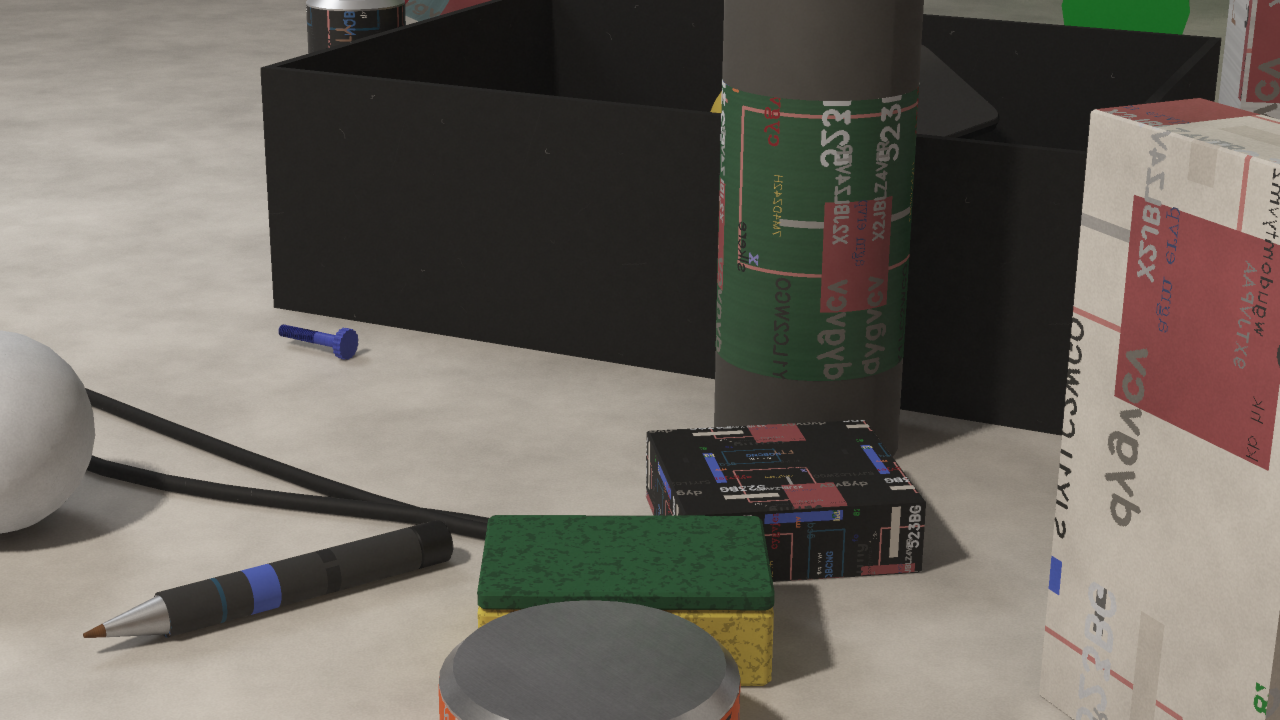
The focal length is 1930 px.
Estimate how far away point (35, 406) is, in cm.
67.3
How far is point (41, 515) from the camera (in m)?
0.692
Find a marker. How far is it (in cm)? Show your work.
Position in the image: (282, 582)
Edge pixels: (83, 636), (451, 537)
Size in pixels = sqrt((451 - 83)^2 + (636 - 537)^2) = 381 px
Physical size: about 13.0 cm
Depth = focal length * physical size / size in pixels = 1930 * 13.0 / 381 = 65.9 cm
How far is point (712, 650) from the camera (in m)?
0.551
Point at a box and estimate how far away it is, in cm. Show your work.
Position in the image: (796, 493)
Edge pixels: (651, 509), (920, 495)
Size in pixels = sqrt((920 - 651)^2 + (509 - 495)^2) = 269 px
Physical size: about 10.0 cm
Depth = focal length * physical size / size in pixels = 1930 * 10.0 / 269 = 71.7 cm
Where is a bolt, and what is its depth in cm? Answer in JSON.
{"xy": [338, 342], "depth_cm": 87.9}
